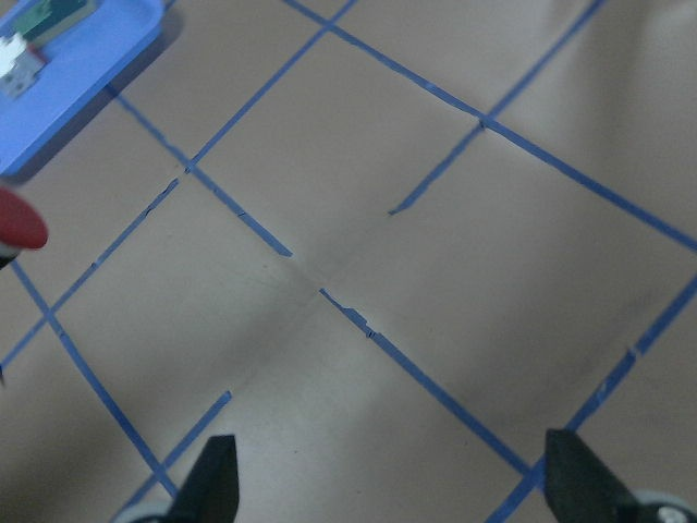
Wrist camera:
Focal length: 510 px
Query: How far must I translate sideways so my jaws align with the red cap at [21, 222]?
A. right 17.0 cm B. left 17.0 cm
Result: B
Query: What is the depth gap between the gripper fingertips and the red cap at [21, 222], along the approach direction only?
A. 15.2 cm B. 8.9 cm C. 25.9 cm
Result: B
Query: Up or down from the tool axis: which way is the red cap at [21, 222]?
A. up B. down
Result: A
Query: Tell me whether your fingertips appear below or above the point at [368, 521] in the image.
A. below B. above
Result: B
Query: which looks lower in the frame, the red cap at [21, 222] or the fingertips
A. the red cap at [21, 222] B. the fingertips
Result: B
